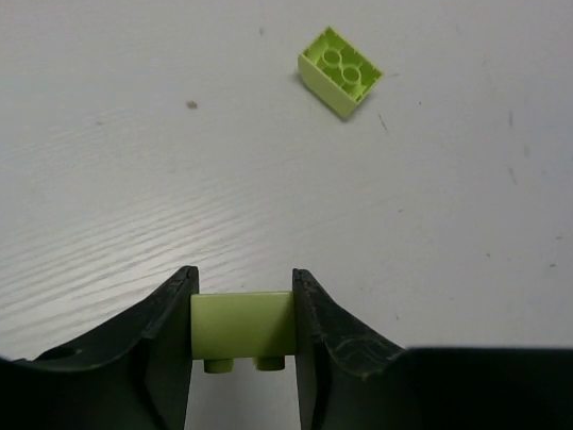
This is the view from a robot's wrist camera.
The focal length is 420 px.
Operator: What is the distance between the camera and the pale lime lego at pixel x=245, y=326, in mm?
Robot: 123mm
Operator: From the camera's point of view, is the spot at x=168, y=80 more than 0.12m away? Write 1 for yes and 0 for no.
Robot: 1
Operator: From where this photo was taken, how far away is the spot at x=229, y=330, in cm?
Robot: 12.2cm
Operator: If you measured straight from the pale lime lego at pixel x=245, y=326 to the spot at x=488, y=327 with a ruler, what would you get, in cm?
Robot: 20.2cm
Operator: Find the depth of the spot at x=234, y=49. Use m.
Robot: 0.264m
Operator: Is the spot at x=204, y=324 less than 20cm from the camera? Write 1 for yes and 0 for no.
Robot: 1
